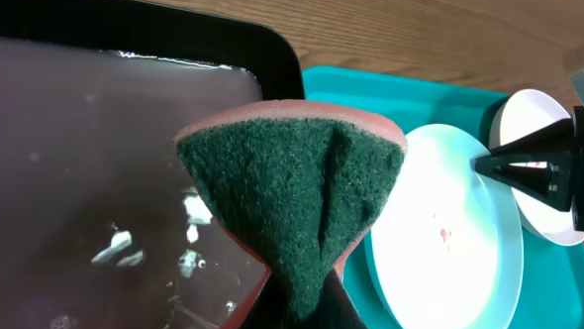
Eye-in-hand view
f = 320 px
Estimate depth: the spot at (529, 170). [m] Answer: 0.284m
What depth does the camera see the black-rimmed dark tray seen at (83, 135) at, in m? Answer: 0.167m
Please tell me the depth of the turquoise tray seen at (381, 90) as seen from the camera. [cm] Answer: 28.0cm
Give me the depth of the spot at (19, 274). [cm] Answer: 14.3cm
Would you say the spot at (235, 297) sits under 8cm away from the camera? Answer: no
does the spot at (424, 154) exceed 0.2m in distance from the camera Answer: yes
